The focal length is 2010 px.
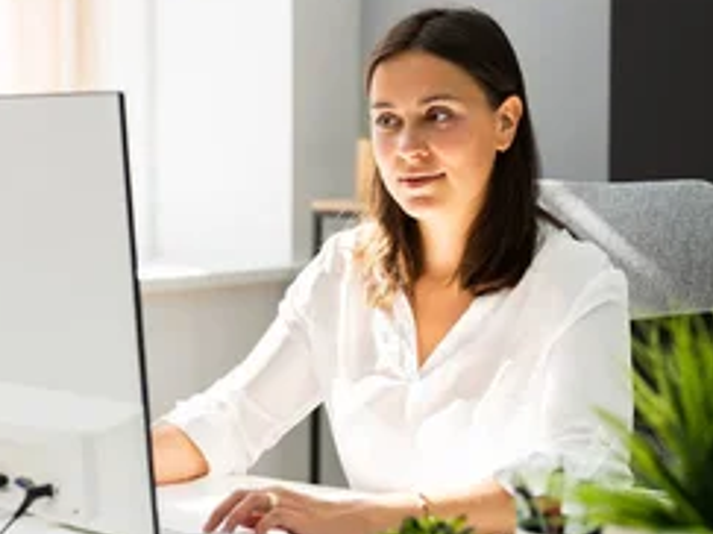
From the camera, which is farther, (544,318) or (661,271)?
(661,271)

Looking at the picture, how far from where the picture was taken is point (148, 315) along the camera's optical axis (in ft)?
13.6

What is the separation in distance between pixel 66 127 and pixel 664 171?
2308 millimetres

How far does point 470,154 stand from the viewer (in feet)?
8.03

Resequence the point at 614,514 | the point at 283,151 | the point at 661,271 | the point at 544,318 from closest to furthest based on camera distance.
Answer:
the point at 614,514
the point at 544,318
the point at 661,271
the point at 283,151

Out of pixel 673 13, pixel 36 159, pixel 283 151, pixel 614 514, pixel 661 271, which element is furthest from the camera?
pixel 283 151

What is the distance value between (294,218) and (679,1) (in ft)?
3.61

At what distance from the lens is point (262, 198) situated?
4499 mm

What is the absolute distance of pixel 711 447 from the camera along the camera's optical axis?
4.17ft

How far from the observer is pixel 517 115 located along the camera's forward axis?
251 cm

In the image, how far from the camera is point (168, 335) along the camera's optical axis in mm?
4211

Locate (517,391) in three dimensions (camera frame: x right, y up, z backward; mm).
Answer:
(192, -149, -2416)

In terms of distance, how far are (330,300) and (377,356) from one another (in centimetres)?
12

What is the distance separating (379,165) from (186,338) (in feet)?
6.03

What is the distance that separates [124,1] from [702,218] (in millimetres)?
1906

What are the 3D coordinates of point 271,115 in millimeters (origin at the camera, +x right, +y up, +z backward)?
(-189, 336, -4469)

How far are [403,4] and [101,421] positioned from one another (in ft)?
9.88

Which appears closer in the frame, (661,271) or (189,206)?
(661,271)

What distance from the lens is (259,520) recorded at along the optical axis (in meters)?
1.97

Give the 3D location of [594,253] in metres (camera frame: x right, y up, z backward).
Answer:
(0.28, 0.02, -2.42)

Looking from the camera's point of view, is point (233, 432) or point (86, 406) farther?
point (233, 432)

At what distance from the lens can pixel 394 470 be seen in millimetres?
2489

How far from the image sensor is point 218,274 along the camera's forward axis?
4.22m
